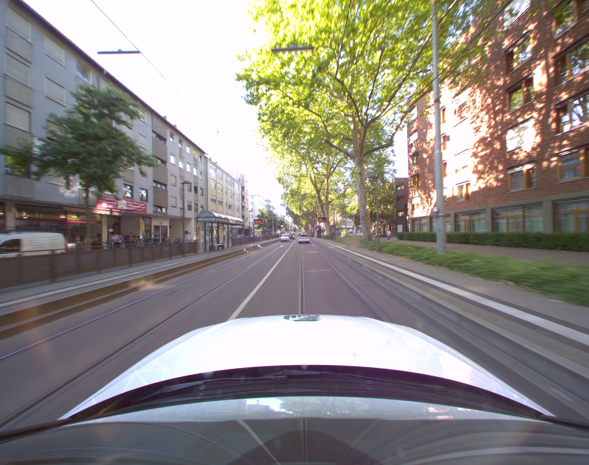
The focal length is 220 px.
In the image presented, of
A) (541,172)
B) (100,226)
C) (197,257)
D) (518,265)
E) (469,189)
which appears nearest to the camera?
(518,265)

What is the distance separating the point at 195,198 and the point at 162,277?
29.7 m

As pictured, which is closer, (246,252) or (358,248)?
(358,248)

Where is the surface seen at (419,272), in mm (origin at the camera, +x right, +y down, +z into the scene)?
(3474, 1174, 6358)

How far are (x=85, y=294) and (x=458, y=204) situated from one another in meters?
28.1

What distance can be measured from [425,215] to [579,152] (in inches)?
637

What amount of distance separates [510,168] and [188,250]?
24407 millimetres

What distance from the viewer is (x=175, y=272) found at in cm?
836

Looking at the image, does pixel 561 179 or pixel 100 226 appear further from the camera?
pixel 100 226

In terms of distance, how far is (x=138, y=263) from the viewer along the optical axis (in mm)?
9735

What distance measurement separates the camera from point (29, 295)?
4782mm

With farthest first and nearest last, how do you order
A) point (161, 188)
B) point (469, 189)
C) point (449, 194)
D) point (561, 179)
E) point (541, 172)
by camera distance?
point (161, 188), point (449, 194), point (469, 189), point (541, 172), point (561, 179)

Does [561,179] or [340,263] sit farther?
[561,179]

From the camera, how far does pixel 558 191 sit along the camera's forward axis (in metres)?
14.0

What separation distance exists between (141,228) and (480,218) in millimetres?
32753

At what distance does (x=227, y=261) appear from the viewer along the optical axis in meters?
12.6

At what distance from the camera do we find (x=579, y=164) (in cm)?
1288

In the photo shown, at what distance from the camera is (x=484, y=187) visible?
1962 cm

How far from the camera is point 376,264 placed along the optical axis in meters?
7.90

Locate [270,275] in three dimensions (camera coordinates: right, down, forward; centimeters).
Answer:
(-102, 159, 801)

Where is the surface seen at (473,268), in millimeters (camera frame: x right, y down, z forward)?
(4774, 1008, 6013)

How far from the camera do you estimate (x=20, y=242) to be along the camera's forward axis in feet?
30.1

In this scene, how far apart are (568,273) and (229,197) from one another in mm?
50891
